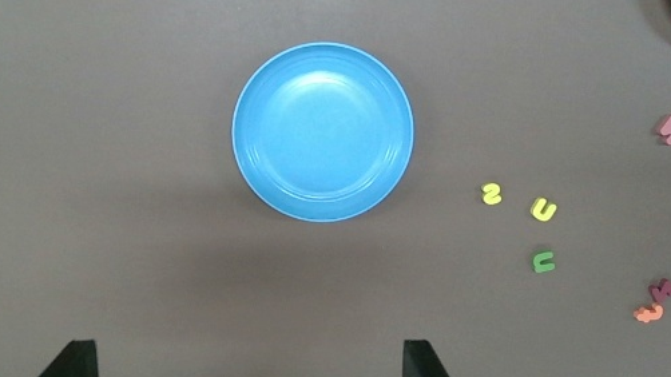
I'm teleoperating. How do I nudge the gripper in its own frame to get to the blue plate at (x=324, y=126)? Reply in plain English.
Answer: Getting the fingertips onto the blue plate requires moving 0.054 meters right, 0.058 meters up and 0.424 meters forward.
